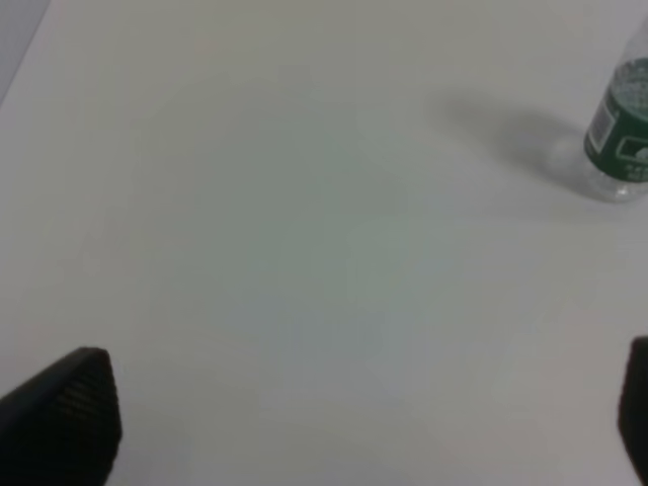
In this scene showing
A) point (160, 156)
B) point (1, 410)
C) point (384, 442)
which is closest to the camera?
point (1, 410)

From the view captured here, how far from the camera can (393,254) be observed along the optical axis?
0.378 meters

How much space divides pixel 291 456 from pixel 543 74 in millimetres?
334

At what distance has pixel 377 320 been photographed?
351 millimetres

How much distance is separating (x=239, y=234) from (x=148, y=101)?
14.3 cm

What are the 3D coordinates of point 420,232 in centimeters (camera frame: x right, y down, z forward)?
(5.7, -0.8, 38.8)

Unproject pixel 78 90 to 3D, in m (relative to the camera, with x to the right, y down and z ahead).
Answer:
(-0.189, -0.116, 0.465)

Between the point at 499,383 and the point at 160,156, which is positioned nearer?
the point at 499,383

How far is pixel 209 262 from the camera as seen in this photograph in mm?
375

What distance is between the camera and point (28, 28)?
0.492 metres

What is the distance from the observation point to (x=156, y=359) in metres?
0.336

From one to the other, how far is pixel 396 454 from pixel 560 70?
31.8 centimetres

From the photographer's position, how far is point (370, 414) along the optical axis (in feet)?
1.039

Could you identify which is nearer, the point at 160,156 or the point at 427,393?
the point at 427,393

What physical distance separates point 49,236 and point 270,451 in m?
0.199

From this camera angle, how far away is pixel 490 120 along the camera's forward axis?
439 millimetres

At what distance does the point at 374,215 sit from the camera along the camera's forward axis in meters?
0.396

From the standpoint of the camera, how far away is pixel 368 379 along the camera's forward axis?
1.079 feet

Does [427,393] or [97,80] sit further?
[97,80]

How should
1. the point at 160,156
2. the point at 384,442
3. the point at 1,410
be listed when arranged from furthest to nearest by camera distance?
the point at 160,156, the point at 384,442, the point at 1,410

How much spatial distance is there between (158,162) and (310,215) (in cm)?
11.5

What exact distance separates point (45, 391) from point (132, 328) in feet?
0.838

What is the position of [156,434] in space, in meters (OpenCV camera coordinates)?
(-0.087, 0.095, 0.311)
